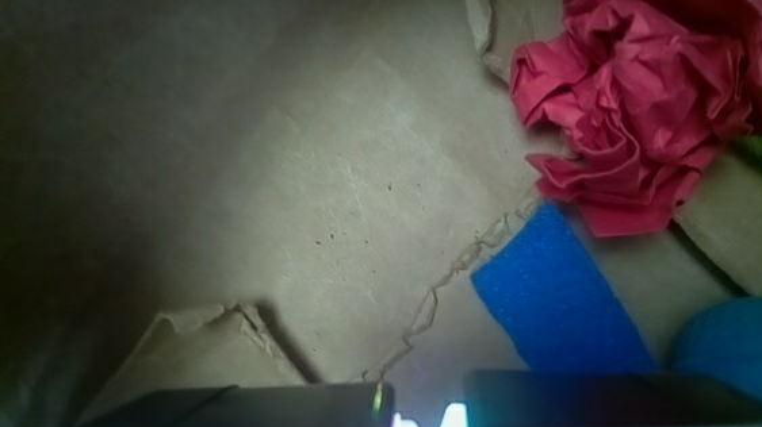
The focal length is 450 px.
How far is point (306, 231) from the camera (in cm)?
13.4
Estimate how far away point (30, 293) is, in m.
0.114
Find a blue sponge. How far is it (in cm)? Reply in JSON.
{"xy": [543, 288], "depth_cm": 12.4}
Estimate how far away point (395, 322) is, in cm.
13.3
